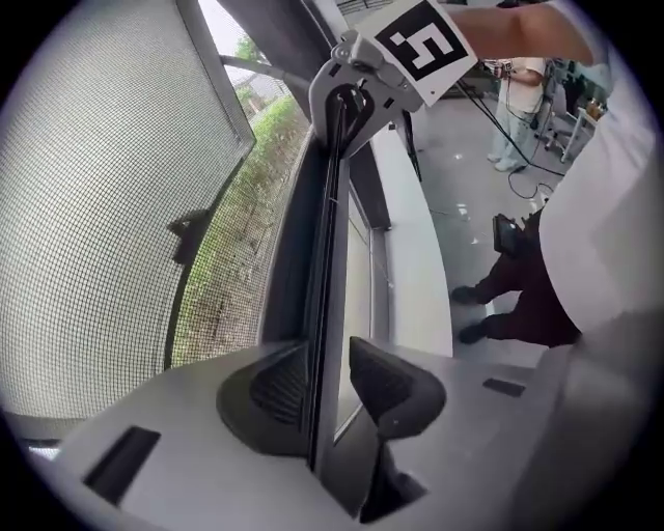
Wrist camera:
The dark rail at (x=330, y=260) vs the spot at (x=450, y=183): is the first one nearer the camera? True or false?
Answer: true
Tell me the distance from the viewpoint to the spot at (x=297, y=210). Answer in inches. Leave out the unit.
Answer: 4.9
How far does the spot at (x=335, y=204) lie from the point of view of this shot? Answer in inches. Leave out the unit.
Answer: 6.2
Where along the depth axis is the spot at (x=339, y=234), counting from the camera? Answer in inches. Leave out the unit.
Answer: 5.9
Which one is more in the foreground, the spot at (x=333, y=229) or the spot at (x=447, y=233)?
Answer: spot at (x=333, y=229)
